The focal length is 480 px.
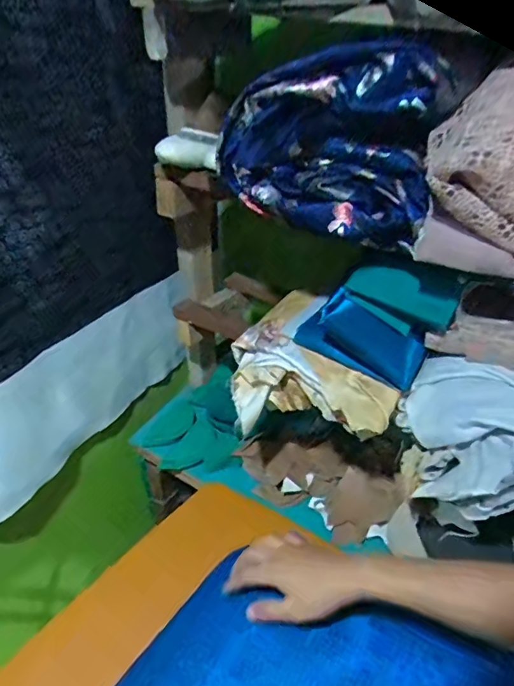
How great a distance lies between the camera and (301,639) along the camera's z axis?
45.6cm

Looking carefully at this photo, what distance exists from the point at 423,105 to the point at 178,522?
0.637 m

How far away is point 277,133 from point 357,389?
0.334m

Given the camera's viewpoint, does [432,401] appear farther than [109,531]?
No

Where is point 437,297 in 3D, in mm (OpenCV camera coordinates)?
(222, -56, 587)

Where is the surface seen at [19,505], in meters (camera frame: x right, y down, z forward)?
(-0.392, 0.268, 0.785)

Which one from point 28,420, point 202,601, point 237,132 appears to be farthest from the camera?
point 28,420

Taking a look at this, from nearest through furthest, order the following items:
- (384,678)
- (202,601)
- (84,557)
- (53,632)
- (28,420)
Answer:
(384,678) → (202,601) → (53,632) → (28,420) → (84,557)

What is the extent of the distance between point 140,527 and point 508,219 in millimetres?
1020

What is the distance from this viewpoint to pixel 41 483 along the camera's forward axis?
802mm

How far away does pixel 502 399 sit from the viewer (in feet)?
1.805

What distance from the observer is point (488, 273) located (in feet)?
1.670

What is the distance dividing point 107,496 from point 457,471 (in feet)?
2.610

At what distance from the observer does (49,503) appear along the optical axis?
3.300 ft

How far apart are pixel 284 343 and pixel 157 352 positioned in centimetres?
41.3

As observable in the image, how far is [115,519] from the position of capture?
1.101 meters

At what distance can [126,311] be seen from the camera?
91.4 cm

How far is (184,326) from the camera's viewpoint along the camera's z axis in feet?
2.899

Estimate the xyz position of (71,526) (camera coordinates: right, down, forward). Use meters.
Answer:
(-0.401, 0.396, 1.029)

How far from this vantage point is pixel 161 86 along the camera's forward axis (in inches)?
28.92

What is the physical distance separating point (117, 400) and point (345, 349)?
518mm

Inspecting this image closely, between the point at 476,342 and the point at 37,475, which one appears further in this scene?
the point at 37,475

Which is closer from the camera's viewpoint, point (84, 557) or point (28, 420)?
point (28, 420)
